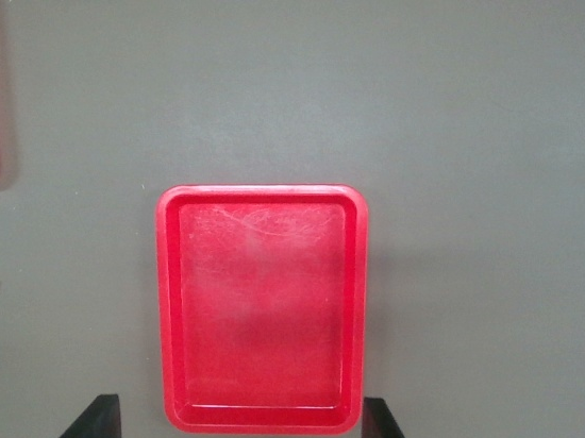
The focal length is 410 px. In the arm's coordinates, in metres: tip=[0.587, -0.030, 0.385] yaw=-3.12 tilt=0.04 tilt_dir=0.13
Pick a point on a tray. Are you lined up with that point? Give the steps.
Tray: at (262, 265)
Spot straight below the gripper: (274, 266)
Gap right in the image ≈ -0.016 m
Gap up in the image ≈ 0.001 m
Image right, in the arm's axes = (cos(yaw), sin(yaw)) = (cos(-3.12), sin(-3.12)) = (-1.000, -0.022)
Image up, in the arm's axes = (-sin(yaw), cos(yaw)) = (0.022, -1.000)
Move = gap right × image right + gap up × image up = -0.016 × (-1.000, -0.022) + 0.001 × (0.022, -1.000) = (0.016, -0.001) m
Goal = tip + move = (0.587, -0.030) + (0.016, -0.001) = (0.603, -0.031) m
Distance to move = √(0.016² + (-0.001)²) = 0.016 m
Lined up (within 0.02 m)? 0.016 < 0.02, so yes
